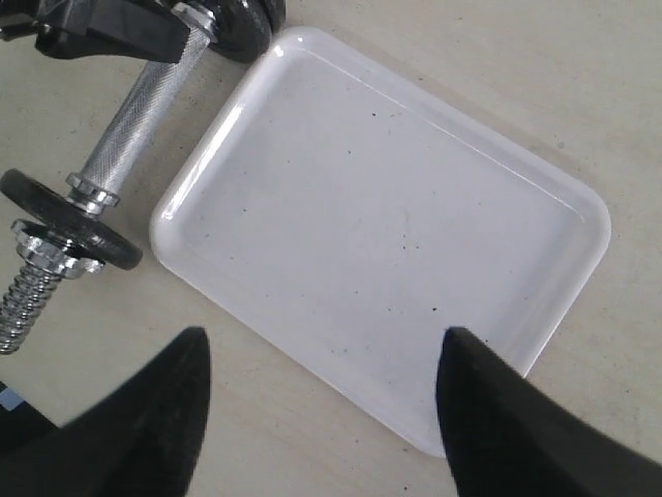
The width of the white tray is 27.0 cm.
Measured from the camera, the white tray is 34.7 cm away.
